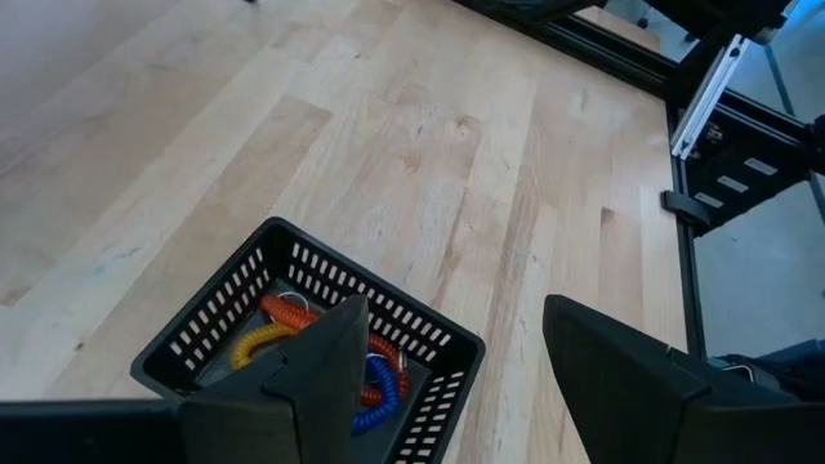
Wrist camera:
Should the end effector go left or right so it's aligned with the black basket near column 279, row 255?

left

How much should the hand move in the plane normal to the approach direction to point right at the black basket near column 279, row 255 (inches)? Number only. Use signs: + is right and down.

[-4.0, 2.0]

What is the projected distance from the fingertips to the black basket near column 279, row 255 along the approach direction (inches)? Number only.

6.2

